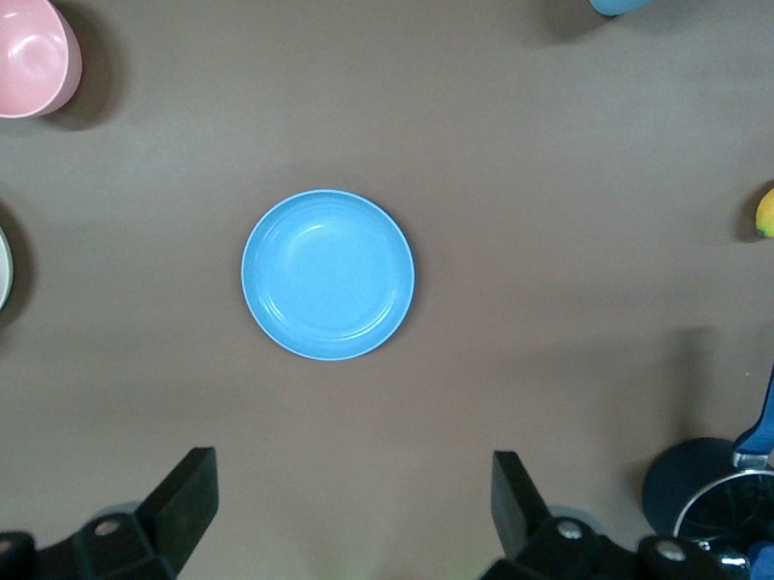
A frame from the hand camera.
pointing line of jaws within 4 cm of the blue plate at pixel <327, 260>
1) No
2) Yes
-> 1
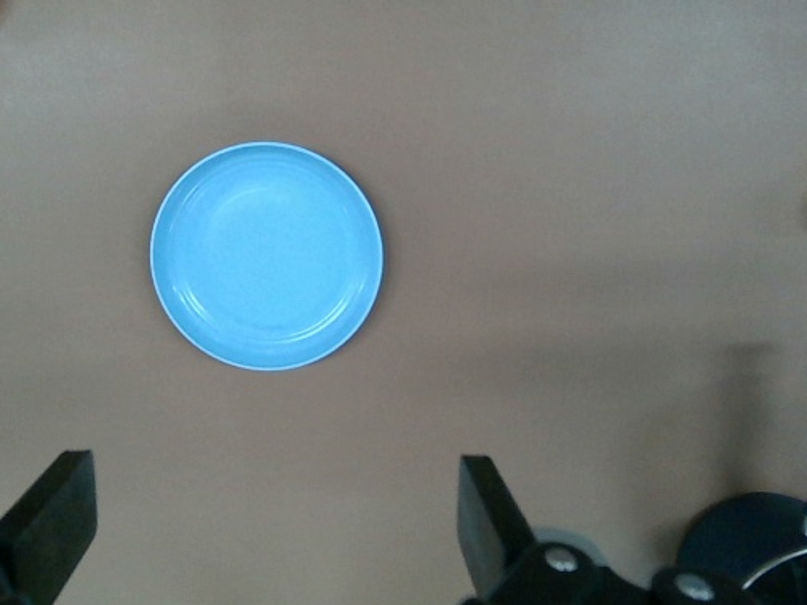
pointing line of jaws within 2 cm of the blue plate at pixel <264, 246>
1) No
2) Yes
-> 1
